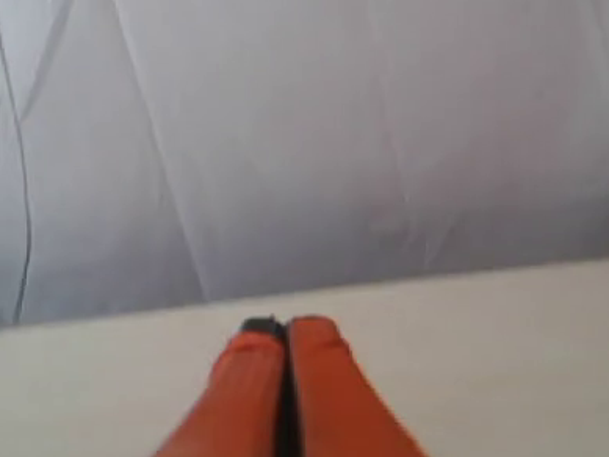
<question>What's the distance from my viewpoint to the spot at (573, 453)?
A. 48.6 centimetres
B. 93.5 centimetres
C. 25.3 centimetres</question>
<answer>A. 48.6 centimetres</answer>
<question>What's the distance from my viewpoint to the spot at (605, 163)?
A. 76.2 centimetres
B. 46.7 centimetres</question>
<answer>A. 76.2 centimetres</answer>
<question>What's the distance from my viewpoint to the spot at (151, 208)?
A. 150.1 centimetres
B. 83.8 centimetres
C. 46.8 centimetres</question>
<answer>B. 83.8 centimetres</answer>
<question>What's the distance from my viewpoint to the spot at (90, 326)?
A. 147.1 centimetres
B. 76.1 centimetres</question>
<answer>B. 76.1 centimetres</answer>
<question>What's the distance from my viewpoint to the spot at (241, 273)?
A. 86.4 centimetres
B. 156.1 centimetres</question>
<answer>A. 86.4 centimetres</answer>
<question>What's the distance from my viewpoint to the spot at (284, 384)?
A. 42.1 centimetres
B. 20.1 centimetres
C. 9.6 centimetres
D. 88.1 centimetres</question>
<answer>C. 9.6 centimetres</answer>
